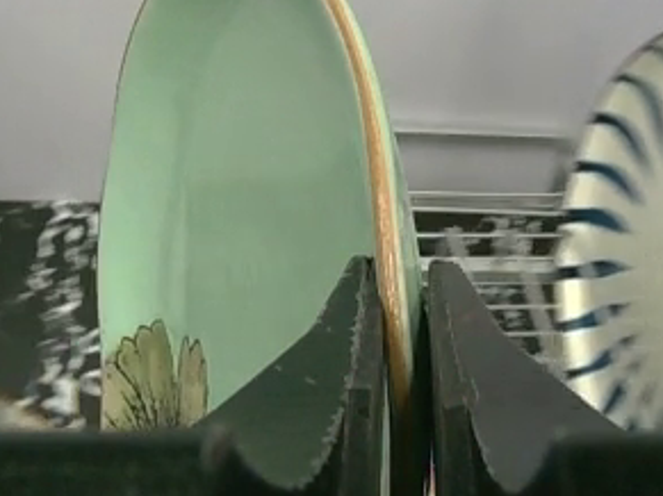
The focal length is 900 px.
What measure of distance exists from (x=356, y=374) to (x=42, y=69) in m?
0.59

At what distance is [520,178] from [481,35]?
149 millimetres

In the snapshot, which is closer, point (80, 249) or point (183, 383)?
point (183, 383)

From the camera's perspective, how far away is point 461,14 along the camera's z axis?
0.62 m

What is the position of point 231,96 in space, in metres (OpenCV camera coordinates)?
(-0.024, -0.037, 0.216)

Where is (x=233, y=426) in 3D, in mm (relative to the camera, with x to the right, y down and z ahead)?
(-9, 16, 83)

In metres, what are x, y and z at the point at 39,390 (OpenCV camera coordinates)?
(-0.187, 0.091, 0.607)

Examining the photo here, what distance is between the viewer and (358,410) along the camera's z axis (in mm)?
92

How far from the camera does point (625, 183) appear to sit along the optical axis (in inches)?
15.86

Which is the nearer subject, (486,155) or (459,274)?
(459,274)

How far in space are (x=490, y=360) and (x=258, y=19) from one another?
12.5 cm

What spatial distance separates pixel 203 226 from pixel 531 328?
1.598ft

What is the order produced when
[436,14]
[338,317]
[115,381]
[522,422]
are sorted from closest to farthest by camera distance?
[522,422] → [338,317] → [115,381] → [436,14]

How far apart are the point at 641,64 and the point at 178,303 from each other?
0.775ft

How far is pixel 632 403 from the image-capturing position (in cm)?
39.7

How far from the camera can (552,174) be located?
2.401 ft

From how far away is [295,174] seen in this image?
19.4 cm

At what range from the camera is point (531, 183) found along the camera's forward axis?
736 millimetres

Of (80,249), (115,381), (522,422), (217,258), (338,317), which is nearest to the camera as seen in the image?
(522,422)

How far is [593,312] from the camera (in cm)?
42.5

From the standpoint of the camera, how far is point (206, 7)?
21.8 centimetres

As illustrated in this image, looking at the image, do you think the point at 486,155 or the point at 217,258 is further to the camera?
the point at 486,155
